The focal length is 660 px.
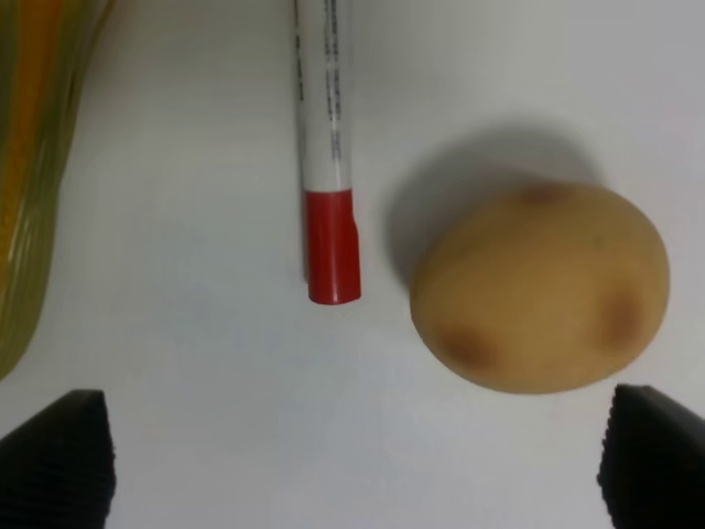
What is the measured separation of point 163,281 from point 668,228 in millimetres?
174

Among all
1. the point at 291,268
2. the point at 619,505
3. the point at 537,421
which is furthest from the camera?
the point at 537,421

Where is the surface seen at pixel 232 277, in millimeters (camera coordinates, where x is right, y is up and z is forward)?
(-40, -3, 227)

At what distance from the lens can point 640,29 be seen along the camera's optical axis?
0.21 m

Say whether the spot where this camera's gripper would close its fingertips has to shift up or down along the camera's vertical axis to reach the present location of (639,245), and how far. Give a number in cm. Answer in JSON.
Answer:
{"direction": "up", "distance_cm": 3.7}

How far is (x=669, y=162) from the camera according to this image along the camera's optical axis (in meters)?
0.22

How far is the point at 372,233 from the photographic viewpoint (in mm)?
225

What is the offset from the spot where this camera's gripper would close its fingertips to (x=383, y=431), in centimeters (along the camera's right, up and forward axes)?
(0.8, -3.0, 12.9)

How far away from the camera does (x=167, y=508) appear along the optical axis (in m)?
0.25

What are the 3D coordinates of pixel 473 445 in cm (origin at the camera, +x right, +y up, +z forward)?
(4.6, -6.7, 25.3)

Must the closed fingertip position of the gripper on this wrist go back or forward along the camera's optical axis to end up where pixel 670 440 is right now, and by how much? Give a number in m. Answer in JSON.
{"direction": "back", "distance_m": 0.018}

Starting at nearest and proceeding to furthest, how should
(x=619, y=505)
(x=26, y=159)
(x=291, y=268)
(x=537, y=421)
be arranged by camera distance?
1. (x=619, y=505)
2. (x=26, y=159)
3. (x=291, y=268)
4. (x=537, y=421)

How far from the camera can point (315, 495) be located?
25.5cm

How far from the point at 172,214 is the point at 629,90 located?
0.15 meters

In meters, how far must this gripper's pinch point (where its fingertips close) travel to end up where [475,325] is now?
0.07

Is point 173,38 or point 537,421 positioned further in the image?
point 537,421

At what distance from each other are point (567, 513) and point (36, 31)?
24.6 centimetres

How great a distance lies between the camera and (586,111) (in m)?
0.22

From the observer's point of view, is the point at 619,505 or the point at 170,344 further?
the point at 170,344

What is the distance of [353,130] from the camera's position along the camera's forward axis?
0.21 meters

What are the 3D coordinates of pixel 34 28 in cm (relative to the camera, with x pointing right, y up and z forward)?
(-7.8, 5.9, 16.5)

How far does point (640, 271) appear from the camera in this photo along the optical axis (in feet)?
0.59

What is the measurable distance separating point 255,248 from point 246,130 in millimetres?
39

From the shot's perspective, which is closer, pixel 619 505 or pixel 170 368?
pixel 619 505

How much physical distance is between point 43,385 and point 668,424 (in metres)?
0.21

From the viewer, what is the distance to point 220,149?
8.40 inches
